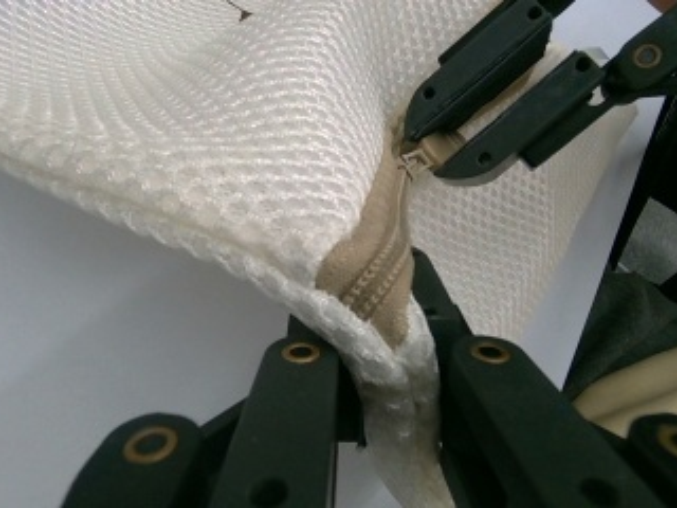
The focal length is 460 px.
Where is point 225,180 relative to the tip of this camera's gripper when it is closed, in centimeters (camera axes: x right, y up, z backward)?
(-2.5, 2.0, 3.7)

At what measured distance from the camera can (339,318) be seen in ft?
0.232

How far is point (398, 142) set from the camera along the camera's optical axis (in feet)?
0.353

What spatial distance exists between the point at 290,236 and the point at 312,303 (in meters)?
0.012

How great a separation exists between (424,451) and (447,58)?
88 millimetres

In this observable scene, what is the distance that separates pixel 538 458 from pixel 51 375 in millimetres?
101

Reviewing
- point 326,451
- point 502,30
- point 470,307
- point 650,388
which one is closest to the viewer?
point 326,451

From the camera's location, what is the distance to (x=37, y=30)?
4.65 inches

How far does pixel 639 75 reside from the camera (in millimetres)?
99

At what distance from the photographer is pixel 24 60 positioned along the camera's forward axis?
0.107m

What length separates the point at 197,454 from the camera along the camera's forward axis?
5.5 centimetres

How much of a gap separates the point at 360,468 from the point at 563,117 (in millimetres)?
93

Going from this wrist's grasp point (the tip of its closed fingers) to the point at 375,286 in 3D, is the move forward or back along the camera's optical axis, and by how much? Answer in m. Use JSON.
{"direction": "back", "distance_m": 0.039}

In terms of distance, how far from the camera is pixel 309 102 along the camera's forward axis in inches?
3.63

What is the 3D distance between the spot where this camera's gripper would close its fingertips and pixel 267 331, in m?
0.027

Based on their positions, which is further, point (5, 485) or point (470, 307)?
point (470, 307)

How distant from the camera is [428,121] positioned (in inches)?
4.01

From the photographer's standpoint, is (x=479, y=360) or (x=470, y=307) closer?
(x=479, y=360)

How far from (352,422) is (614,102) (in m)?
0.093

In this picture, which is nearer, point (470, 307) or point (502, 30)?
point (502, 30)

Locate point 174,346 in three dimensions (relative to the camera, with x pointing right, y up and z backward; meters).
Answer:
(-0.041, -0.023, -0.115)

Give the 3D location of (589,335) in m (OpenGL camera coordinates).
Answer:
(0.146, -0.047, -0.271)

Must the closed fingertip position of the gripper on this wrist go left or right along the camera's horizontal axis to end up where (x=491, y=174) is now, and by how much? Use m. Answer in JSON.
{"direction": "right", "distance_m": 0.032}

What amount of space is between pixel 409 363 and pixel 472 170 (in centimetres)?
5.7

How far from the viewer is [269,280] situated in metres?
0.072

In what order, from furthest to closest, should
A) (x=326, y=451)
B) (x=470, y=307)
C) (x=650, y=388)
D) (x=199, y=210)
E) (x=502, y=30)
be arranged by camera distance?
(x=650, y=388) > (x=470, y=307) > (x=502, y=30) > (x=199, y=210) > (x=326, y=451)

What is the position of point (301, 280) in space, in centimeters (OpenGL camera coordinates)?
(-0.6, -0.4, -7.2)
